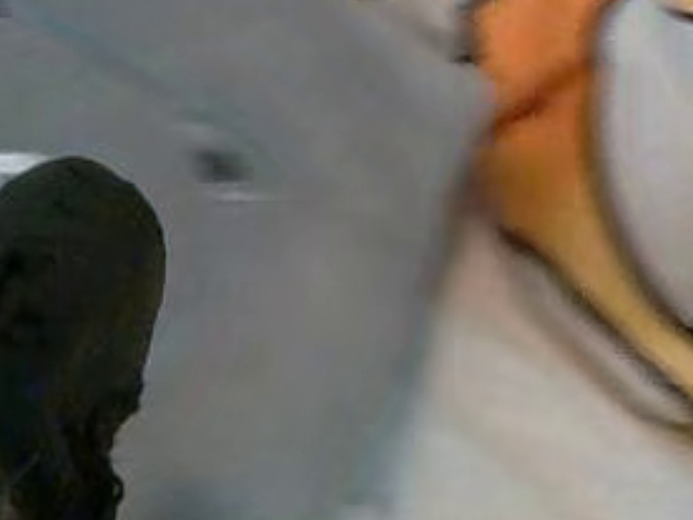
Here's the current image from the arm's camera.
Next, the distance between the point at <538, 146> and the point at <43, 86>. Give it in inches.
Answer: 7.3 inches
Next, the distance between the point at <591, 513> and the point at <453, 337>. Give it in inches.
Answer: 2.7 inches
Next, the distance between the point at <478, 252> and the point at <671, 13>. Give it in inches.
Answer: 4.2 inches
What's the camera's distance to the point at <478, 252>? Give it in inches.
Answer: 13.8 inches
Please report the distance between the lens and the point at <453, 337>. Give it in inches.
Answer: 12.9 inches
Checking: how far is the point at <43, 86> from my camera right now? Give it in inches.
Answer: 7.3 inches
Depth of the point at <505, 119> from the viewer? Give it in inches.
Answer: 13.3 inches
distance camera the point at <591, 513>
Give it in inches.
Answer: 11.6 inches
